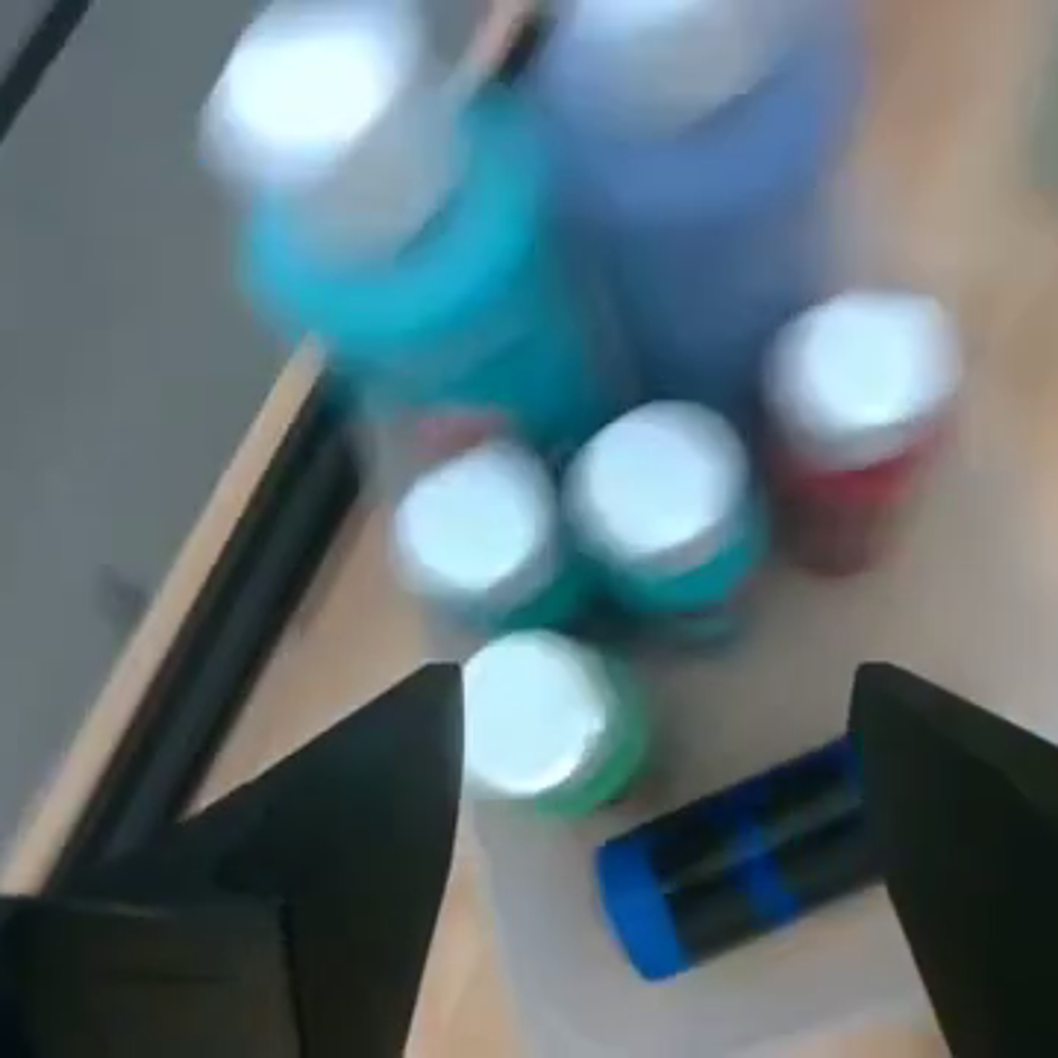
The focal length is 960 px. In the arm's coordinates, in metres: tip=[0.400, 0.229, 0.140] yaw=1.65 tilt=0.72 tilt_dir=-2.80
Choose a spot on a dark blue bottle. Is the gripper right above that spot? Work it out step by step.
Dark blue bottle: at (736, 853)
Spot straight below the gripper: (750, 787)
Offset right in the picture ~ -0.003 m
Offset up in the picture ~ -0.015 m
Picture right, in the arm's axes = (cos(yaw), sin(yaw)) = (cos(1.65), sin(1.65)) = (-0.079, 0.997)
Picture up, in the arm's axes = (-sin(yaw), cos(yaw)) = (-0.997, -0.079)
Move = offset right * picture right + offset up * picture up = -0.003 * (-0.079, 0.997) + (-0.015) * (-0.997, -0.079) = (0.015, -0.002) m
New position = tip + move = (0.400, 0.229) + (0.015, -0.002) = (0.415, 0.227) m
Distance to move = sqrt(0.015**2 + (-0.002)**2) = 0.015 m
Lined up (within 0.02 m)? 0.015 < 0.02, so yes
